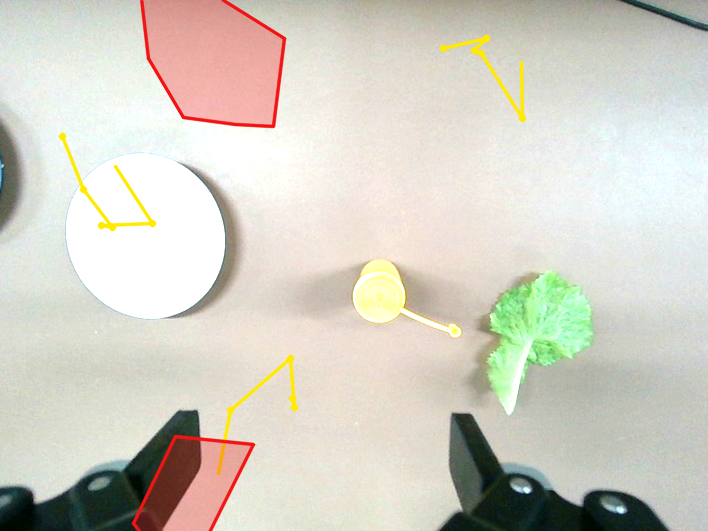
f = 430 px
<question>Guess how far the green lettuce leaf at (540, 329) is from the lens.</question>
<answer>50.2cm</answer>
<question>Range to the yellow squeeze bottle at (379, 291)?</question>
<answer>37.7cm</answer>
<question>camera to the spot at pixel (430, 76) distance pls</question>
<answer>49.6cm</answer>
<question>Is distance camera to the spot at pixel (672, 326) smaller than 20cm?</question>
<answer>nope</answer>
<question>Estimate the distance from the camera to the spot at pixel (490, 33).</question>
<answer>48.7cm</answer>
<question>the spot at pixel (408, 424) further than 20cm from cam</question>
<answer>yep</answer>
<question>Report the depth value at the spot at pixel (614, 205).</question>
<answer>50.2cm</answer>
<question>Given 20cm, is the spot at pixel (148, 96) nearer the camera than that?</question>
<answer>nope</answer>
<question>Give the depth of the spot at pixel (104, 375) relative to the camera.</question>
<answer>56.9cm</answer>
